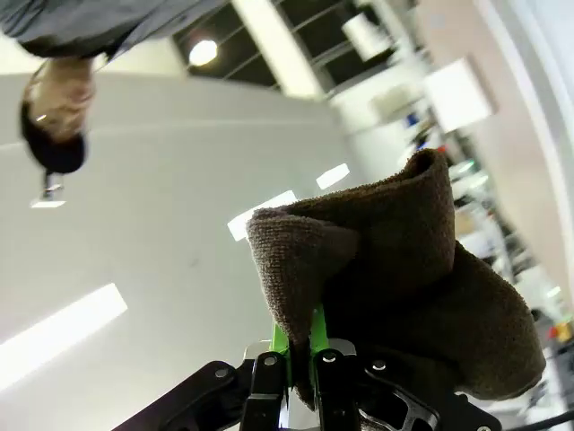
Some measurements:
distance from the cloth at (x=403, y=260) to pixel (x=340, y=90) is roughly 6.61 m
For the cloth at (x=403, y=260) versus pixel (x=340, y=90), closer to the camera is the cloth at (x=403, y=260).
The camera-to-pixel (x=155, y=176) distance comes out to 2.14 m.
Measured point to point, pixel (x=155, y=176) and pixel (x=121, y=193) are 0.33 m apart.
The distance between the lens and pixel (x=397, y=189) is 0.13 m.
